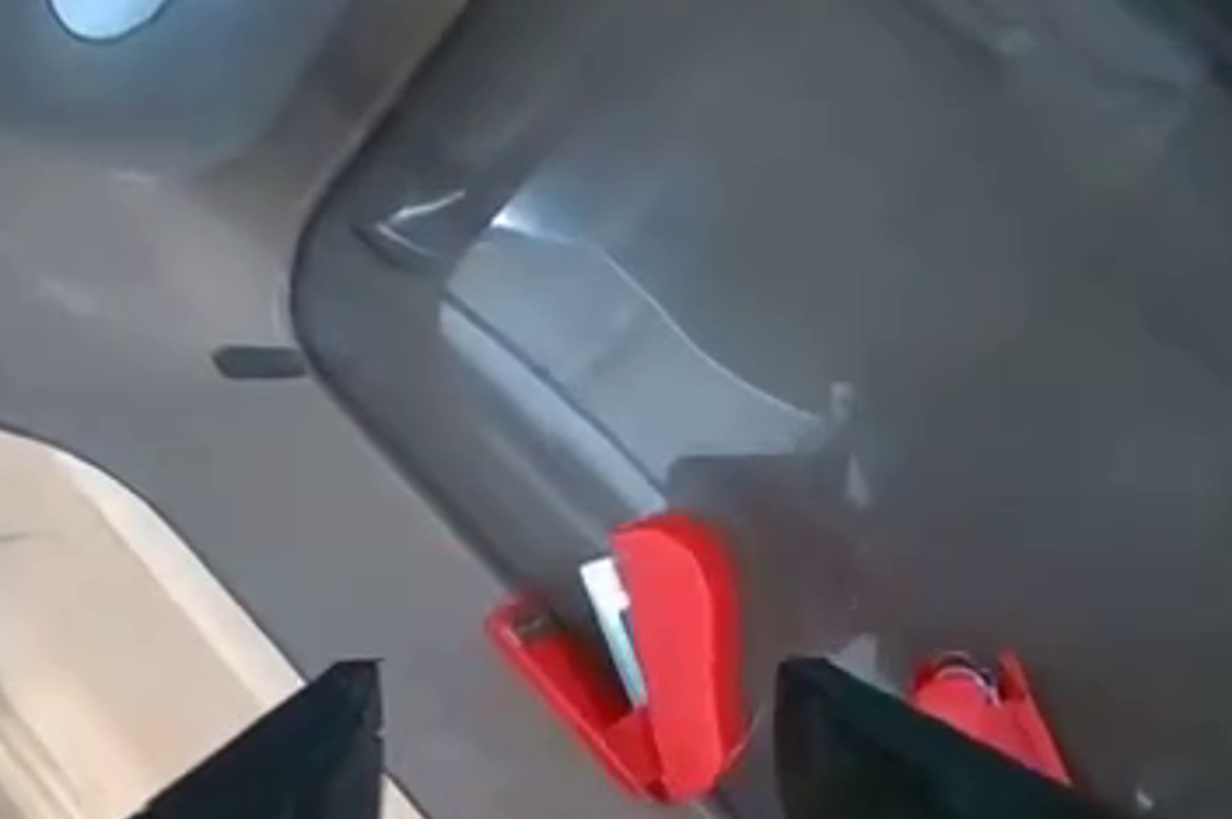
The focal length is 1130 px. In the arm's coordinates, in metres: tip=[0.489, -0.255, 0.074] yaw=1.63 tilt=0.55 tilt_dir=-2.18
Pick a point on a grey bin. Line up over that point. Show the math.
Grey bin: at (1027, 334)
Going straight down, the gripper lands at: (716, 638)
Offset right in the picture ≈ 0.037 m
Offset up in the picture ≈ 0.041 m
Picture right, in the arm's axes = (cos(yaw), sin(yaw)) = (cos(1.63), sin(1.63)) = (-0.059, 0.998)
Picture up, in the arm's axes = (-sin(yaw), cos(yaw)) = (-0.998, -0.059)
Move = offset right × picture right + offset up × picture up = 0.037 × (-0.059, 0.998) + 0.041 × (-0.998, -0.059) = (-0.043, 0.035) m
New position = tip + move = (0.489, -0.255) + (-0.043, 0.035) = (0.446, -0.220) m
Distance to move = √((-0.043)² + 0.035²) = 0.055 m
Lined up to begin with (within 0.02 m)? 0.055 ≥ 0.02, so no
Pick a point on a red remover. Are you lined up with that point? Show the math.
Red remover: at (642, 656)
Going straight down, the gripper lands at: (716, 638)
Offset right in the picture ≈ -0.010 m
Offset up in the picture ≈ -0.003 m
Picture right, in the arm's axes = (cos(yaw), sin(yaw)) = (cos(1.63), sin(1.63)) = (-0.059, 0.998)
Picture up, in the arm's axes = (-sin(yaw), cos(yaw)) = (-0.998, -0.059)
Move = offset right × picture right + offset up × picture up = -0.010 × (-0.059, 0.998) + (-0.003) × (-0.998, -0.059) = (0.004, -0.010) m
New position = tip + move = (0.489, -0.255) + (0.004, -0.010) = (0.493, -0.265) m
Distance to move = √(0.004² + (-0.010)²) = 0.011 m
Lined up (within 0.02 m)? 0.011 < 0.02, so yes
